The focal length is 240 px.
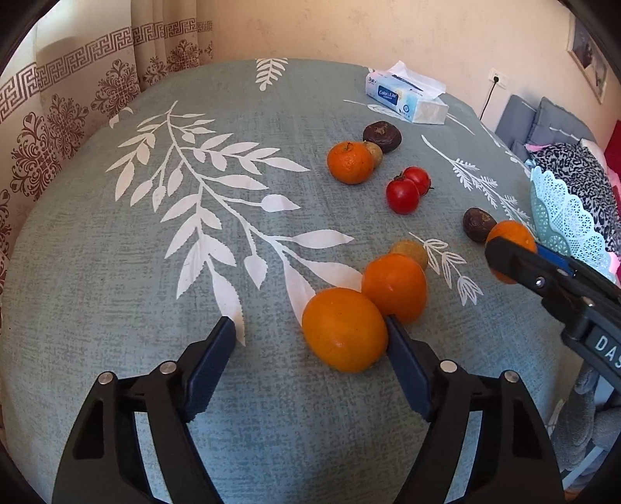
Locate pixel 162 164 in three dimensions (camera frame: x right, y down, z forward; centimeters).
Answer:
(-14.0, -8.8, 18.7)

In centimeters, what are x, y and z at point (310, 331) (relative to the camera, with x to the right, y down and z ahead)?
(0.1, 3.4, 10.4)

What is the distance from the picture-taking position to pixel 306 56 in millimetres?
782

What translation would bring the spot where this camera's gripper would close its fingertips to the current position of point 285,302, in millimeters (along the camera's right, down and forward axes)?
(-13, -9, 1)

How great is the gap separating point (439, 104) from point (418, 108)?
48 millimetres

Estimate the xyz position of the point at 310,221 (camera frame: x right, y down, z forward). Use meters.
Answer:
(0.002, -0.024, 0.168)

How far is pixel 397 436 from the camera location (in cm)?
9.2

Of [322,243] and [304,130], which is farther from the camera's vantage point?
[304,130]

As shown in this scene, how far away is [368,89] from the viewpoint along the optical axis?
1.110ft

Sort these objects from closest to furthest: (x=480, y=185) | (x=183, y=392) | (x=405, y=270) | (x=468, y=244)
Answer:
1. (x=183, y=392)
2. (x=405, y=270)
3. (x=468, y=244)
4. (x=480, y=185)

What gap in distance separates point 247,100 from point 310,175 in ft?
0.629

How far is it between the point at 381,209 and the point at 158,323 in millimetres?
178

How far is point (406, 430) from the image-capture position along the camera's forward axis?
94 mm

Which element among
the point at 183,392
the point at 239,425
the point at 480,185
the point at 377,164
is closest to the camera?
the point at 183,392

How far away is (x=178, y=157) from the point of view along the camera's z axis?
19.6 cm

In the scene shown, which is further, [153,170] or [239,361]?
[153,170]

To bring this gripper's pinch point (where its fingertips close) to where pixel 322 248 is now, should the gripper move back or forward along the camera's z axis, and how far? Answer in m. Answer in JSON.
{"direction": "forward", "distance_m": 0.026}

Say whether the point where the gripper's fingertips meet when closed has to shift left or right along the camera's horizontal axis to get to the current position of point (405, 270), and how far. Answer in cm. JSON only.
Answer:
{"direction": "right", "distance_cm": 5.0}

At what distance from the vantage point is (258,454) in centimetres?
8.3

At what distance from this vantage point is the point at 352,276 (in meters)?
0.148

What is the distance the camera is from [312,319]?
4.13 inches

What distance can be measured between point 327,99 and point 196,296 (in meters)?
0.324

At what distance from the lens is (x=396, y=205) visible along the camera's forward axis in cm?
17.6

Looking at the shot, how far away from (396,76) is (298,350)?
437 mm

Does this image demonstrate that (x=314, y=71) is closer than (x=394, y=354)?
No

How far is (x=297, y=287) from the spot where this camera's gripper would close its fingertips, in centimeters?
2.0
